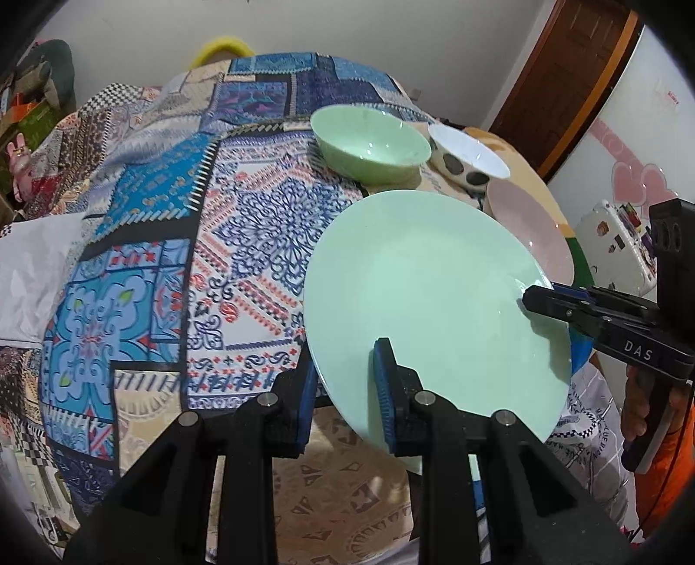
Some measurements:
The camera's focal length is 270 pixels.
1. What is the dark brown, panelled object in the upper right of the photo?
A door
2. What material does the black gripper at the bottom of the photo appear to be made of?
Plastic
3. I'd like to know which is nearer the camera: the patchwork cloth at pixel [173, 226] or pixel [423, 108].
the patchwork cloth at pixel [173, 226]
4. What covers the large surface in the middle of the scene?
A patchwork-patterned cloth
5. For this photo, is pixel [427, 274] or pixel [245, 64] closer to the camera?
pixel [427, 274]
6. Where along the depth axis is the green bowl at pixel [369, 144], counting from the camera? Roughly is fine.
328 mm
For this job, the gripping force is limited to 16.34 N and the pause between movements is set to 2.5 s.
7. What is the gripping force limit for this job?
16.34 N
